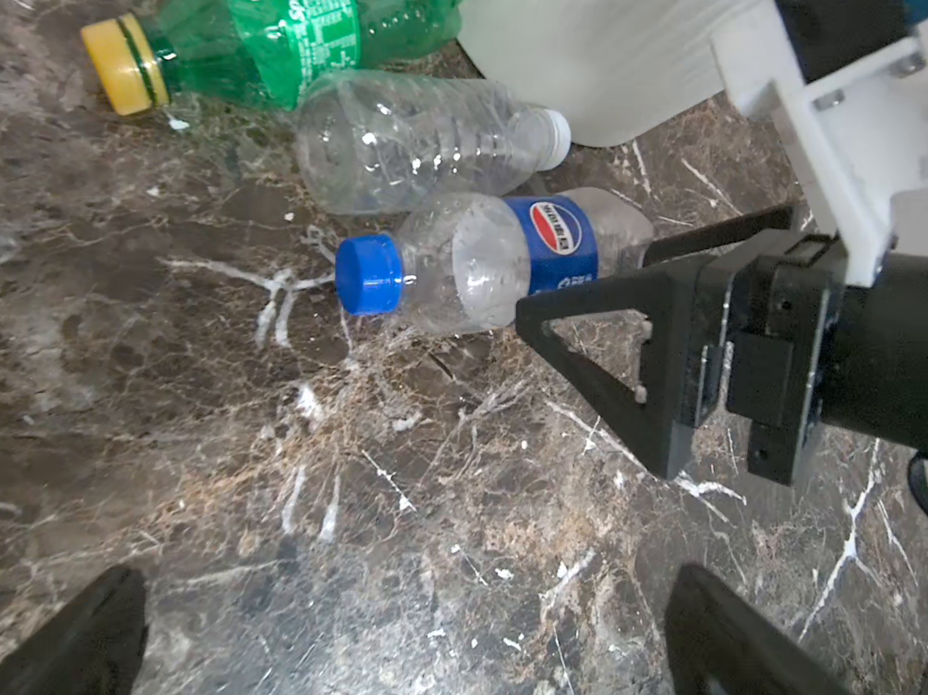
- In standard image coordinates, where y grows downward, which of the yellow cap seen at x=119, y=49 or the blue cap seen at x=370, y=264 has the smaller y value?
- The yellow cap.
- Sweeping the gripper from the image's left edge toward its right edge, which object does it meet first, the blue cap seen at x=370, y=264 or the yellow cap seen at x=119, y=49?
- The yellow cap.
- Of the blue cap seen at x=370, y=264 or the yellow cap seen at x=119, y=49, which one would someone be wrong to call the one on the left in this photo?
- The blue cap.
